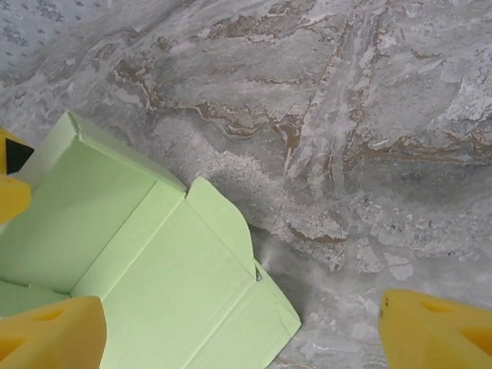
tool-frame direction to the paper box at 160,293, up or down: down
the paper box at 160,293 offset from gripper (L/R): left 6 centimeters
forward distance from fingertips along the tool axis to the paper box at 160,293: 14 centimeters
